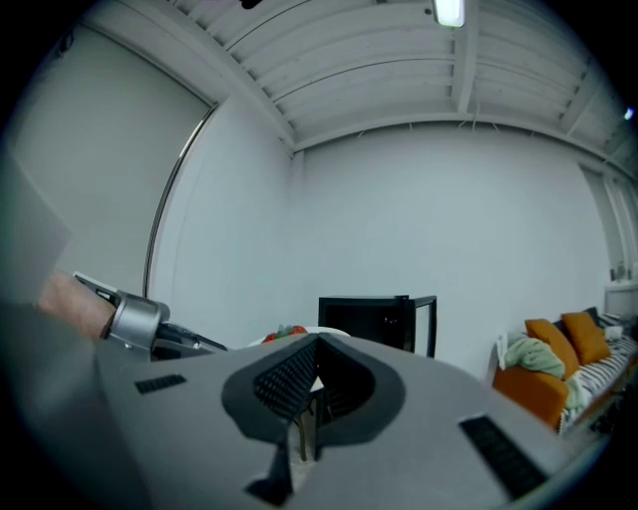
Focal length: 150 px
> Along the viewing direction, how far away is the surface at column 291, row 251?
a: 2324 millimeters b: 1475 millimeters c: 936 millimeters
b: 1475 millimeters
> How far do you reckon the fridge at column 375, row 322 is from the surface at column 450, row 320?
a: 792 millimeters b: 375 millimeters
a: 792 millimeters
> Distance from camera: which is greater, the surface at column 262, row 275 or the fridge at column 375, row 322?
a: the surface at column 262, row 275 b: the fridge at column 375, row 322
a: the surface at column 262, row 275
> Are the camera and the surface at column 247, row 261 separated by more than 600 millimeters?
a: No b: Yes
b: Yes
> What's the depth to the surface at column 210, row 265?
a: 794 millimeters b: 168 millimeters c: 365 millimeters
a: 794 millimeters
